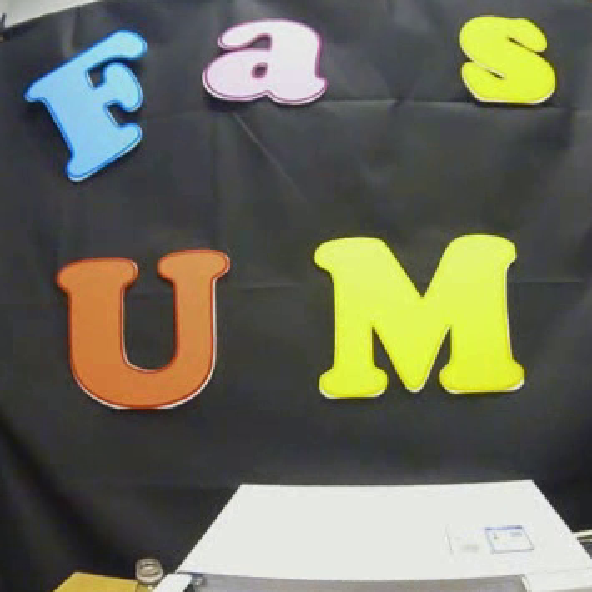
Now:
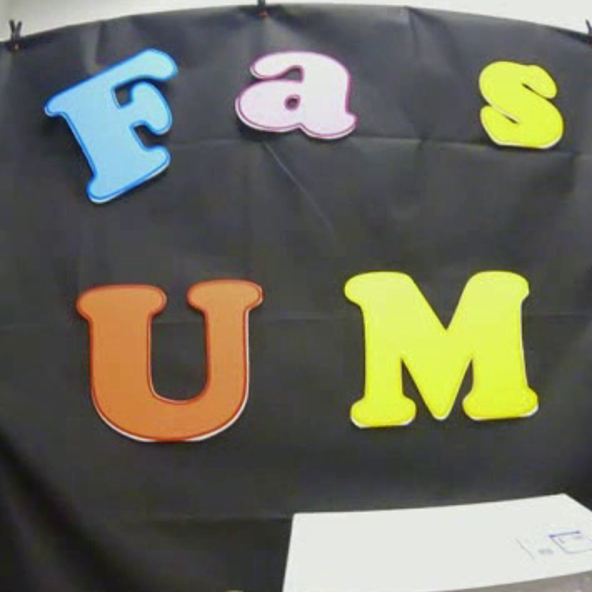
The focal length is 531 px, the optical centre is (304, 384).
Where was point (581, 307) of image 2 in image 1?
[576, 274]
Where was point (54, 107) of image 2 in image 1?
[33, 93]
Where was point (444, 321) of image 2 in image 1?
[420, 287]
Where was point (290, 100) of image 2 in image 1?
[258, 69]
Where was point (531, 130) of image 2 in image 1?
[518, 86]
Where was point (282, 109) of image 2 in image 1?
[249, 78]
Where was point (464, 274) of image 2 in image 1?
[443, 238]
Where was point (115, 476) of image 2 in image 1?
[94, 443]
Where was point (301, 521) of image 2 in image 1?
[240, 494]
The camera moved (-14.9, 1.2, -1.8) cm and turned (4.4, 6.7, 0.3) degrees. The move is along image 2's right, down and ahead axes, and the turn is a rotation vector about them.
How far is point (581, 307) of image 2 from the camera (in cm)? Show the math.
Match in image 1: (576, 274)
Lens distortion: too large to triangulate
Depth by eye ≈ 87.3 cm
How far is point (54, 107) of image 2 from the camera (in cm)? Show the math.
Match in image 1: (33, 93)
Lens distortion: too large to triangulate
Depth by eye ≈ 78.2 cm
